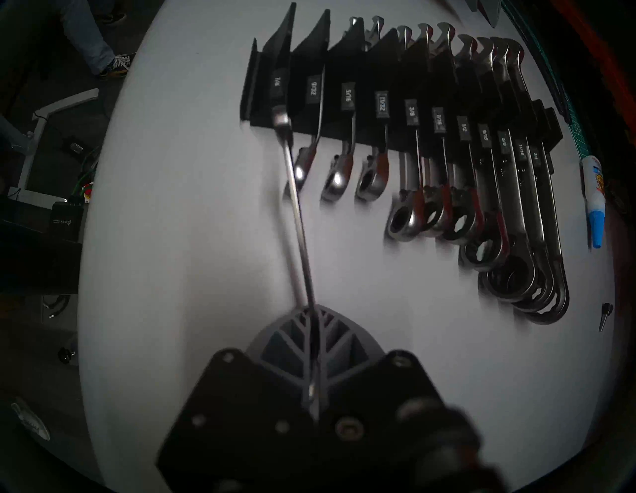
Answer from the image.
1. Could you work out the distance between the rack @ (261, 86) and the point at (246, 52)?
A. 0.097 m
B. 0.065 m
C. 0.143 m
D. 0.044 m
D
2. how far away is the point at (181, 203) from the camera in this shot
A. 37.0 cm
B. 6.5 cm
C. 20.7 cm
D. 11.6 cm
D
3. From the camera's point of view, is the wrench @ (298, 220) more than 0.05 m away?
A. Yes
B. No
A
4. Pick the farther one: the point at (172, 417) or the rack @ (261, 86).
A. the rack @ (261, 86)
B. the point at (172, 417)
A
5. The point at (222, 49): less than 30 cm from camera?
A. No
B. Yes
B
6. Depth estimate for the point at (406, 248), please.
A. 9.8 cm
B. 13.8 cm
B
